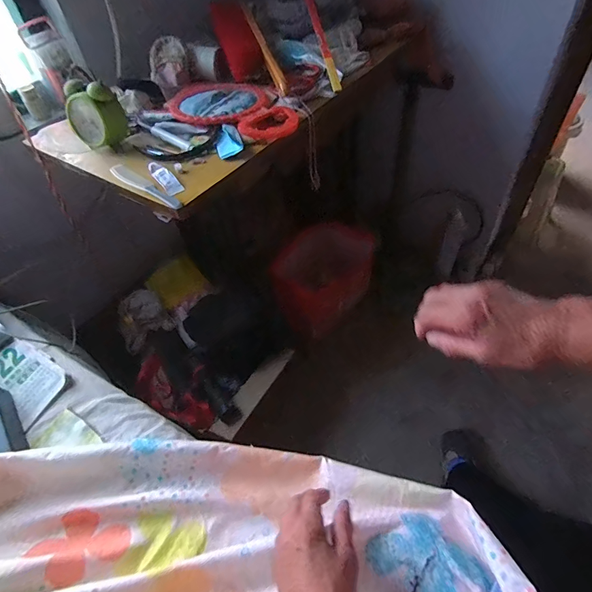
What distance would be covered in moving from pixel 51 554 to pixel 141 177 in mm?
497

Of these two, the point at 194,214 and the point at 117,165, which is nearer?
the point at 117,165

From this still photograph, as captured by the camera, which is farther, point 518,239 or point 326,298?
point 518,239

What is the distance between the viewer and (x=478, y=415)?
0.997m

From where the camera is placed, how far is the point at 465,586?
1.200 ft

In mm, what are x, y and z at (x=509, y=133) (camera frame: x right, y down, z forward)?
(596, -455, 1061)

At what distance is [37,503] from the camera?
0.491 metres

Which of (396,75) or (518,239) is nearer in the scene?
(396,75)

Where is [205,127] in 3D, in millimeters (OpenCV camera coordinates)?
(-152, -283, 639)

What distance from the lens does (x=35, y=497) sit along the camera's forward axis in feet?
1.616

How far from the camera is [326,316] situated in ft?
3.577

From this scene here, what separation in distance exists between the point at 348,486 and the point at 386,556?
0.086m

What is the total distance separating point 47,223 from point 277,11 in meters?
0.694

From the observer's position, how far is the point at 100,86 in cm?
57.6

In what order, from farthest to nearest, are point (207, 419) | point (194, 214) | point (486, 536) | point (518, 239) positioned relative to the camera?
point (518, 239)
point (194, 214)
point (207, 419)
point (486, 536)

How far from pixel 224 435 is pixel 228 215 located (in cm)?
57.4

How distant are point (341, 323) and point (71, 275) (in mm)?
702

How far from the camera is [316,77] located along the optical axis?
2.424 feet

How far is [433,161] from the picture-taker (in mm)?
1183

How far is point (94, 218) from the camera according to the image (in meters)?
0.906

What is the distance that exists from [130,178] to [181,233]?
1.398 feet

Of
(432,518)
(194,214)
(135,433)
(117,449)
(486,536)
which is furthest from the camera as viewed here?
(194,214)

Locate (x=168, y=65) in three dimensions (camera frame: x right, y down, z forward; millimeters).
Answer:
(-252, -455, 751)
